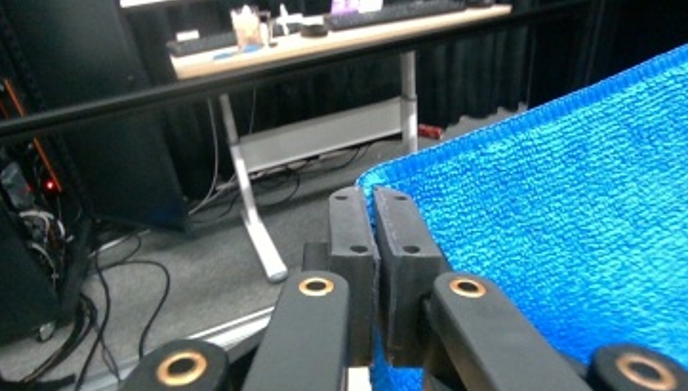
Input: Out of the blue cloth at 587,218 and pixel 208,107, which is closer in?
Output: the blue cloth at 587,218
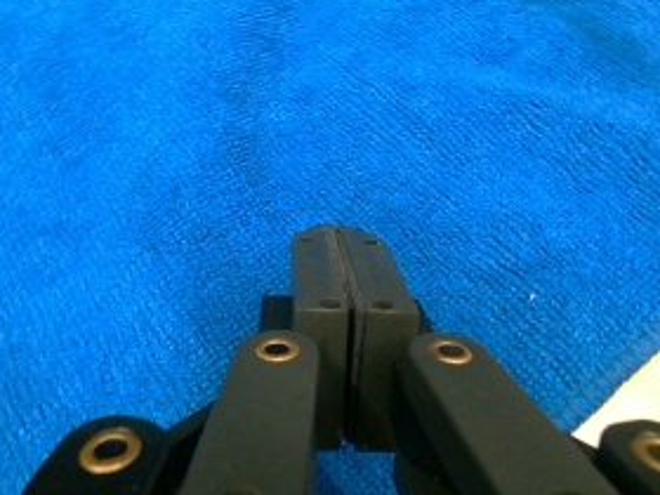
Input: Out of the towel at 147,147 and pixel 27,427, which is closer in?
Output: pixel 27,427
